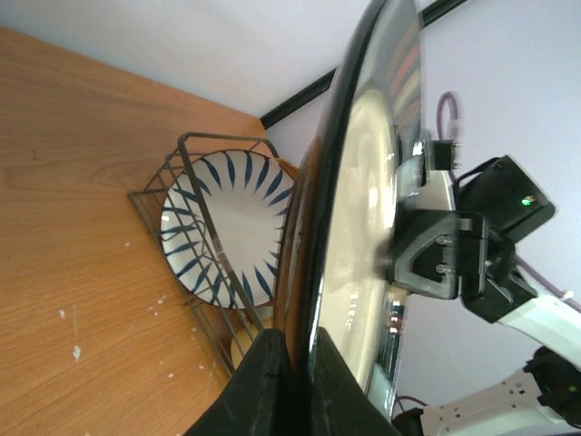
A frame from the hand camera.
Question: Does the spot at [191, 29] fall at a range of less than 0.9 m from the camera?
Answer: Yes

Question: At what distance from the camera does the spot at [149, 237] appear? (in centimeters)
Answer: About 46 cm

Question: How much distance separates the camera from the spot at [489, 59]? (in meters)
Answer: About 0.79 m

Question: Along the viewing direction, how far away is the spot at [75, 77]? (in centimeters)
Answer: About 47 cm

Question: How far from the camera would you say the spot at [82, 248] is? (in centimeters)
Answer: About 37 cm

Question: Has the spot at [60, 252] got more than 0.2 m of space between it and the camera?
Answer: Yes

